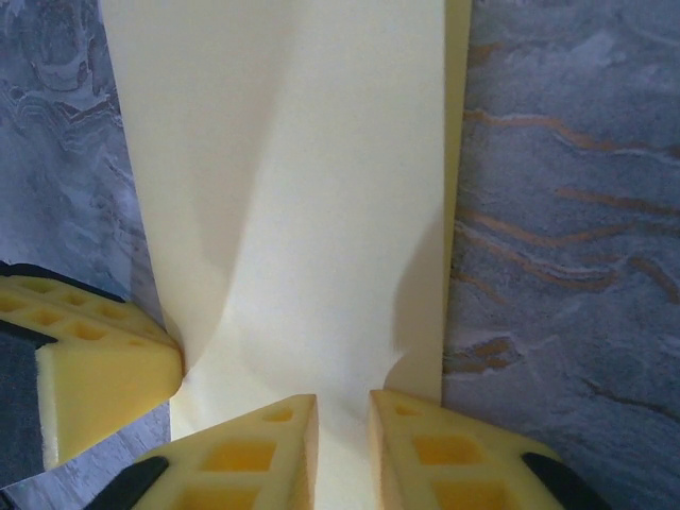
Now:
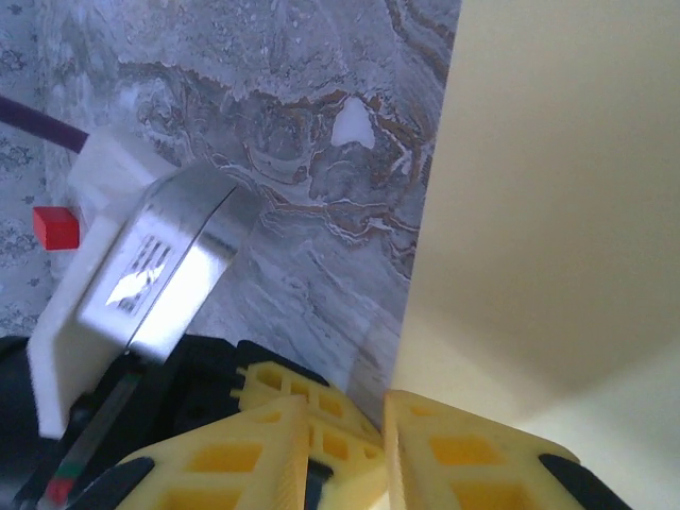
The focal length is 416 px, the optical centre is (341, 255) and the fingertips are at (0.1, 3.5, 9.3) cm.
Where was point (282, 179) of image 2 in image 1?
[69, 86]
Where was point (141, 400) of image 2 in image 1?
out of view
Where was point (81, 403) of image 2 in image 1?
out of view
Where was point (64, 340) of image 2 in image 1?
out of view
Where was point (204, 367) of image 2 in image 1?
out of view
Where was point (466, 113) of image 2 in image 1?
out of view
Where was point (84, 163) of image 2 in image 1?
out of view
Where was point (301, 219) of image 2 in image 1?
[92, 124]
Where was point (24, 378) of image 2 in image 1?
out of view
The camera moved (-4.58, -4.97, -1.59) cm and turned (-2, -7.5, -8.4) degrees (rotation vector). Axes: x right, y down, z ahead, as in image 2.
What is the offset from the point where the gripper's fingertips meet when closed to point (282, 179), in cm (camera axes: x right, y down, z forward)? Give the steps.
In image 1: (69, 86)
Lens distortion: small
Without the rotation = (69, 86) rotated by (2, 7.5, 8.4) degrees = (164, 49)
Shift in y = 49 - 179 = -130 px
Pixels from centre = 49 - 255 = -206 px
Depth = (focal length * move down - pixels from centre * move ahead) / shift = (416 * (-4.97) - (-206) * (-1.59)) / (-130) = (-2067.52 - 327.54) / (-130) = -2395.06 / (-130) = 18.4 cm
Right of the camera = (x - centre x) * depth / focal length = (282 - 341) * 18.4 / 416 = -2.6 cm
Down from the camera = (y - centre y) * depth / focal length = (179 - 255) * 18.4 / 416 = -3.4 cm
From the fingertips = (right, down, depth) - fingertips = (-2.6, -3.4, 18.4) - (0.1, 3.5, 9.3) = (-2.7, -6.9, 9.1) cm
If I closed now, would that point be between the fingertips? no
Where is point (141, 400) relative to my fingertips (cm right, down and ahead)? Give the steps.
In image 1: out of view, so can't triangulate
Depth by eye ≈ 11.5 cm
Right of the camera = (x - centre x) * depth / focal length = (141 - 341) * 11.5 / 416 = -5.5 cm
Down from the camera = (y - centre y) * depth / focal length = (400 - 255) * 11.5 / 416 = 4.0 cm
From the fingertips = (right, down, depth) - fingertips = (-5.5, 4.0, 11.5) - (0.1, 3.5, 9.3) = (-5.6, 0.5, 2.2) cm
If I closed now, would that point be between the fingertips? no
